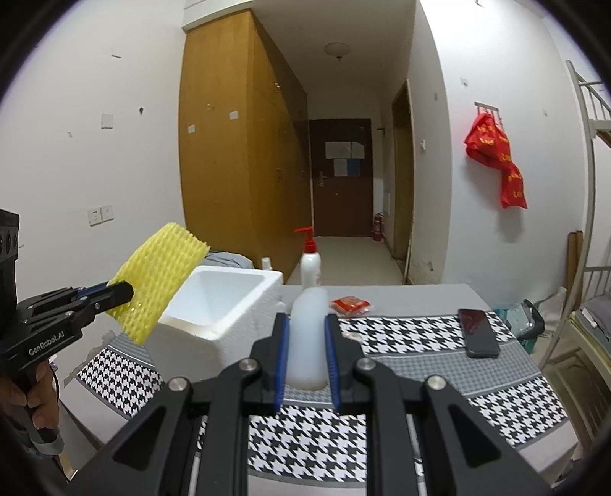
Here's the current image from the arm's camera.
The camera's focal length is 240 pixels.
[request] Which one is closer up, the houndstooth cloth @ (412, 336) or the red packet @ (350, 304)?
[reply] The houndstooth cloth.
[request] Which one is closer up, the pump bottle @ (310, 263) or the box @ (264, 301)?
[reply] The box.
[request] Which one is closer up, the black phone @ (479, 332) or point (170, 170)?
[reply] The black phone @ (479, 332).
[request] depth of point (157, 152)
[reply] Roughly 122.6 cm.
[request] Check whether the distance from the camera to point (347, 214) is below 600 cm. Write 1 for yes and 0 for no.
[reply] 1
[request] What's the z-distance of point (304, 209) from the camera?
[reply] Roughly 335.5 cm.
